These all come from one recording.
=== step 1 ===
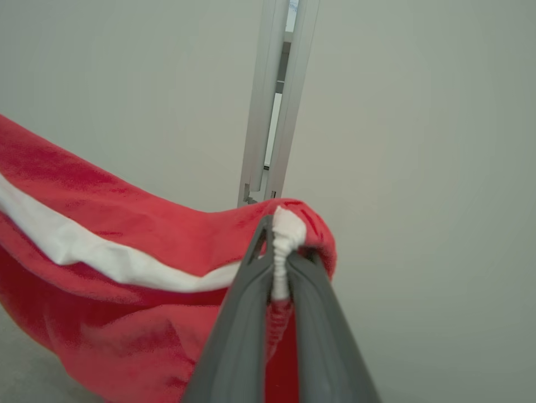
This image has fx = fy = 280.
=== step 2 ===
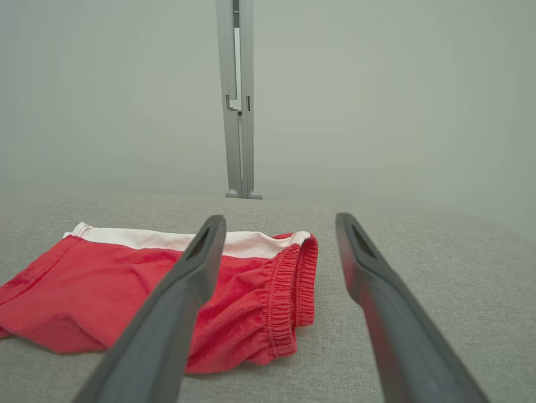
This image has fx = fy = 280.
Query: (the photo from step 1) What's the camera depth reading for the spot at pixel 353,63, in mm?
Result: 408 mm
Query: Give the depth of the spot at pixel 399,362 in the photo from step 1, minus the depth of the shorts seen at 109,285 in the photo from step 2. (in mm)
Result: 273 mm
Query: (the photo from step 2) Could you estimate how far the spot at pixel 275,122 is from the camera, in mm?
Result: 706 mm
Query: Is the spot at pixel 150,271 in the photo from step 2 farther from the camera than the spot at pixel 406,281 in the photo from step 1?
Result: nope
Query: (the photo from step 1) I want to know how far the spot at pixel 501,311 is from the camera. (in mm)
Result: 451 mm
